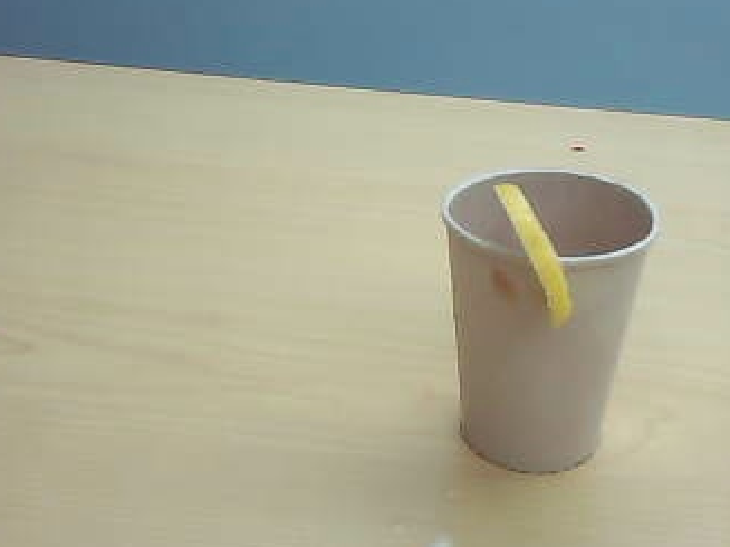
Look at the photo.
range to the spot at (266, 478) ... 0.367 m.
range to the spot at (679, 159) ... 0.645 m.
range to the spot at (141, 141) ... 0.662 m.
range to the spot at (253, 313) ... 0.470 m.
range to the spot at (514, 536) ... 0.339 m.
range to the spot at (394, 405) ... 0.405 m.
